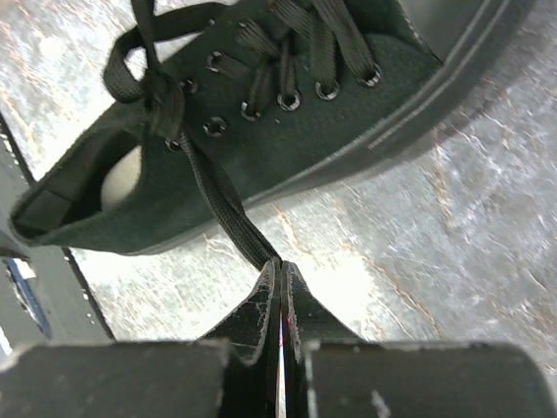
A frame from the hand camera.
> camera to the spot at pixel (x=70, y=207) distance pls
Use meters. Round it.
0.20 m
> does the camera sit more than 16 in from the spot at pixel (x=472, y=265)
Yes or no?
No
